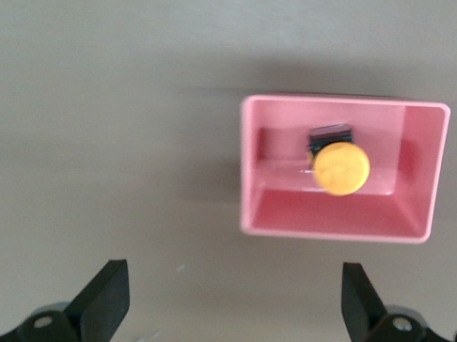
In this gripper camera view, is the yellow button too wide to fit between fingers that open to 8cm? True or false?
false
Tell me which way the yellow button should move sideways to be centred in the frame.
left
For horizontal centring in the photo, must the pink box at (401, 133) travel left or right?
left
